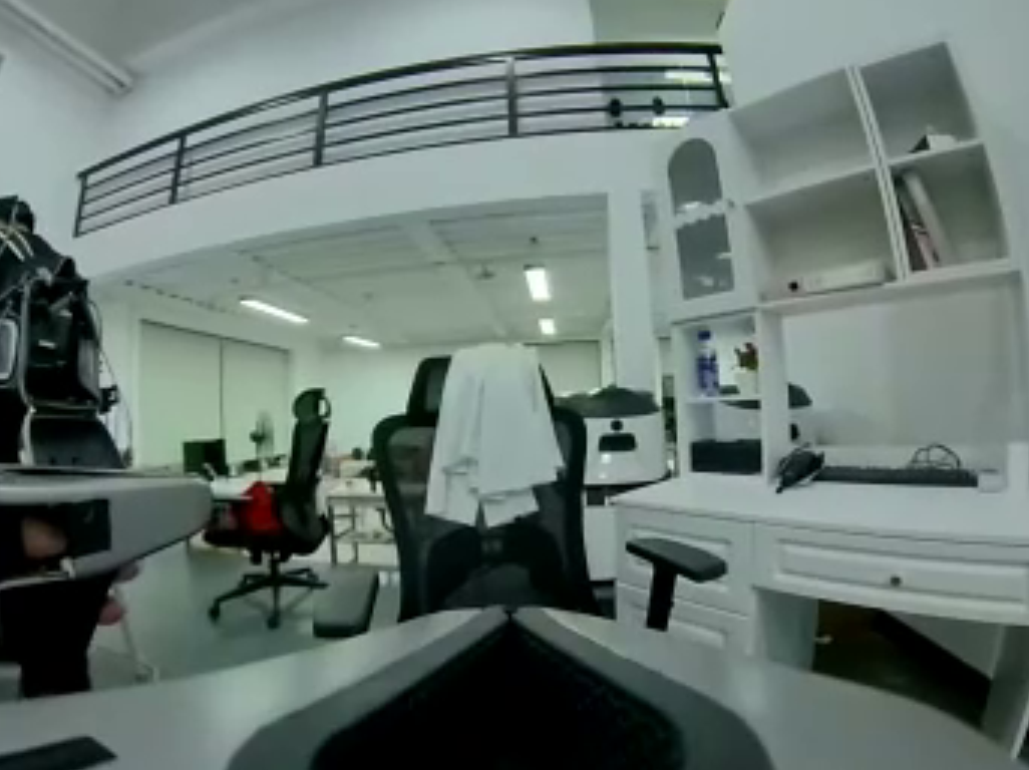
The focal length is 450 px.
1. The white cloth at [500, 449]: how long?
around 43.3 cm
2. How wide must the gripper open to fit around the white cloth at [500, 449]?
around 27.0 cm
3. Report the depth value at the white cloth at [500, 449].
around 101.6 cm
